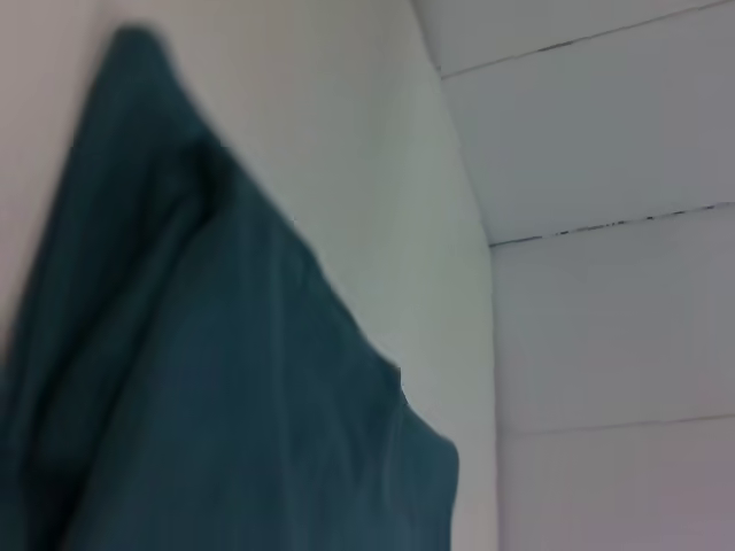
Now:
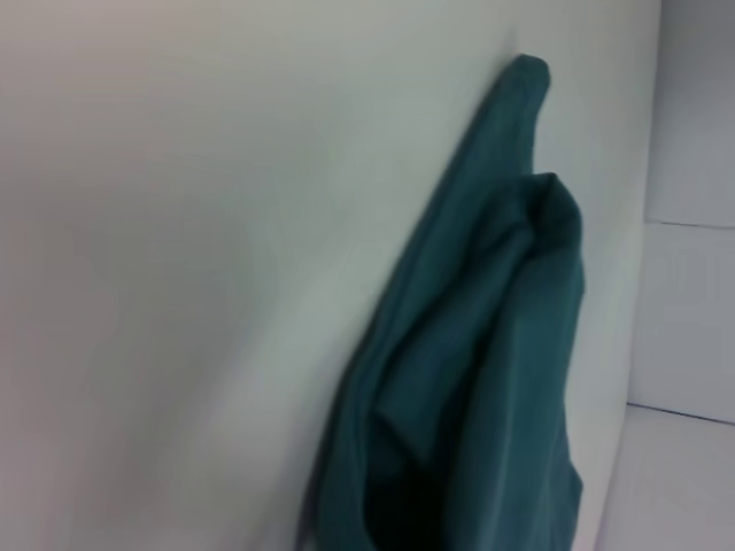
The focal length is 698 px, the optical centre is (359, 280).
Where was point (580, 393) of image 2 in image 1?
[411, 266]
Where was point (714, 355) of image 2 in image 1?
[546, 177]
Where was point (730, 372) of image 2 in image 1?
[565, 187]
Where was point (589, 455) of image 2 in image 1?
[450, 311]
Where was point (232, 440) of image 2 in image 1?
out of view
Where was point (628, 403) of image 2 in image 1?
[490, 245]
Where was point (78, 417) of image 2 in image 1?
out of view
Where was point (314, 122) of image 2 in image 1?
out of view
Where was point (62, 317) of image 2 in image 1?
out of view
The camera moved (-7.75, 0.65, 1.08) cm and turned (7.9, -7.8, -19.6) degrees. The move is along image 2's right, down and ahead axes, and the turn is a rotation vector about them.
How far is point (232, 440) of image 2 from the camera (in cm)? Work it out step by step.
Same point in image 1: out of view, so can't triangulate
Estimated depth ≈ 15.2 cm
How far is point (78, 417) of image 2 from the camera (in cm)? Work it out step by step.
Same point in image 1: out of view, so can't triangulate
Estimated depth ≈ 11.3 cm
